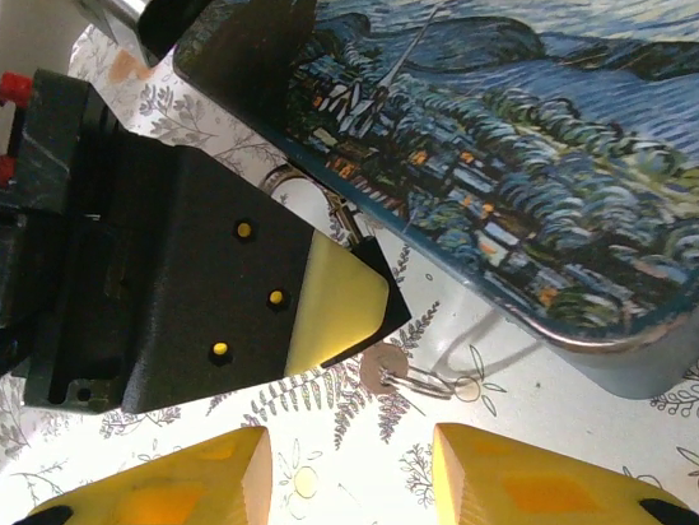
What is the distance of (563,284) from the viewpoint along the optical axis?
0.077 meters

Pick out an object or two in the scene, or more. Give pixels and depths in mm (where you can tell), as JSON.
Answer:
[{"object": "thin metal ring", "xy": [306, 196]}, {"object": "small round tag", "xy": [383, 366], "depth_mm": 173}, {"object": "padlock", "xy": [395, 309], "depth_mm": 149}]

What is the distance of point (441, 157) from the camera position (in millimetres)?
95

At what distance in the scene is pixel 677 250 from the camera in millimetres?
71

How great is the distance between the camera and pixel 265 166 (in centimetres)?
24.6

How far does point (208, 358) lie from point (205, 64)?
0.099m

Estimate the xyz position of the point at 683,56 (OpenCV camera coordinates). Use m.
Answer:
(0.054, -0.033, 0.079)

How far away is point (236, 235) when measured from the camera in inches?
4.30

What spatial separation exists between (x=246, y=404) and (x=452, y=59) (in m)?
0.153

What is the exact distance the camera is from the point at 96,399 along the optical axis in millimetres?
105

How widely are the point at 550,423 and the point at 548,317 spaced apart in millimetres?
77

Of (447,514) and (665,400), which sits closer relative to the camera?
(447,514)

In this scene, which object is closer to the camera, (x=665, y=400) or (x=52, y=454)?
(x=665, y=400)

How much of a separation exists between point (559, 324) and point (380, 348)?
0.105m

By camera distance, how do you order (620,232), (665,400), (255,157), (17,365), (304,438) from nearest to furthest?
(620,232) < (17,365) < (665,400) < (304,438) < (255,157)

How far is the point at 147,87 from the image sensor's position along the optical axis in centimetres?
34.5

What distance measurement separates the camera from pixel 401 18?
4.59 inches

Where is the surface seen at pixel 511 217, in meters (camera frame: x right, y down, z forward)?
(0.027, -0.008, 0.084)
